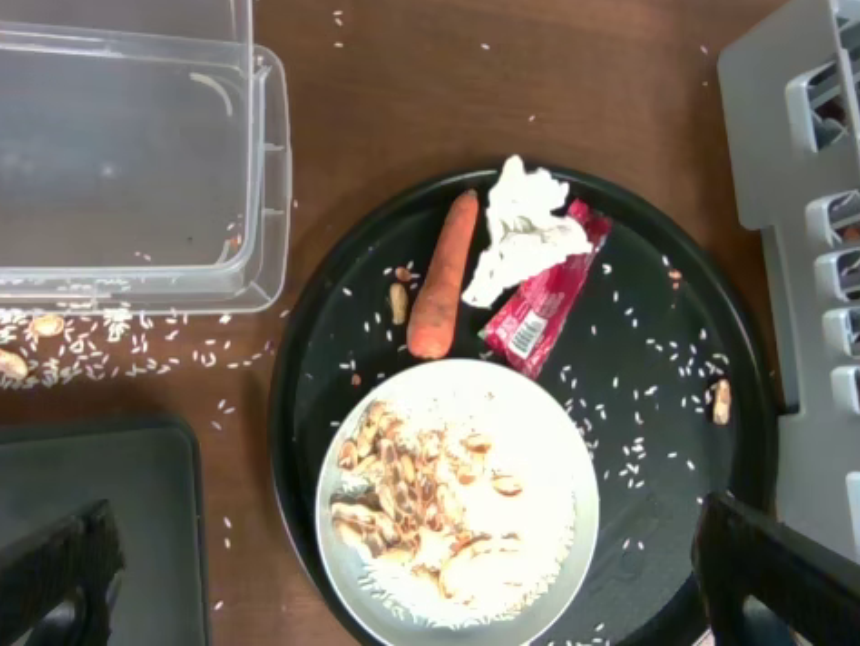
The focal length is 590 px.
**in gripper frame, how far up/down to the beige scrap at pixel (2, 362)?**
10.6 cm down

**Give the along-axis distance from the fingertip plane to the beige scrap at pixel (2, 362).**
23.4 cm

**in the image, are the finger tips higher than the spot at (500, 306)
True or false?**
false

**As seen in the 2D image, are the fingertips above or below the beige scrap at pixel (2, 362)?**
below

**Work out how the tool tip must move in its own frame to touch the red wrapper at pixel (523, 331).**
7.7 cm to the right; 11.7 cm down; 29.8 cm forward

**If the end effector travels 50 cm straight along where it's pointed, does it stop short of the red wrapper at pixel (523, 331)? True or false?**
false

